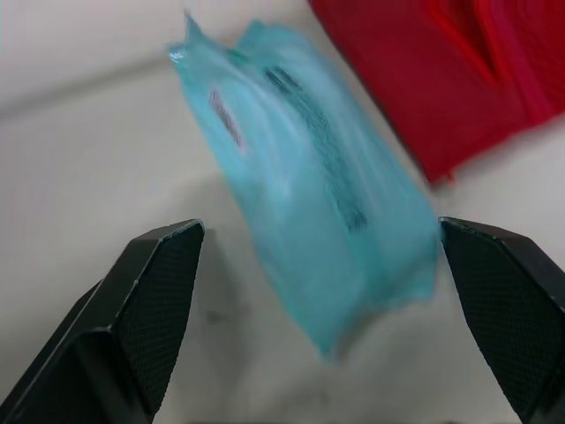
distance from the surface at (x=263, y=255) to the packet at (x=309, y=202)? (in m) Reply in plain English.
The distance is about 0.019 m.
Give the depth of the packet at (x=309, y=202) relative to the camera. (in m) Reply in plain English.
0.089 m.
What's the distance from my viewpoint to the surface at (x=359, y=269)? (in m) Reply in plain English.
Somewhere near 0.086 m.
Please tell me the depth of the surface at (x=203, y=184) as seen from the camera. (in m) Reply in plain English.
About 0.108 m from the camera.
i need the depth for the surface at (x=263, y=255)
(in m) Reply in plain English.
I'd say 0.093 m.
Camera distance of the surface at (x=483, y=77)? (in m) Reply in plain English.
About 0.113 m from the camera.
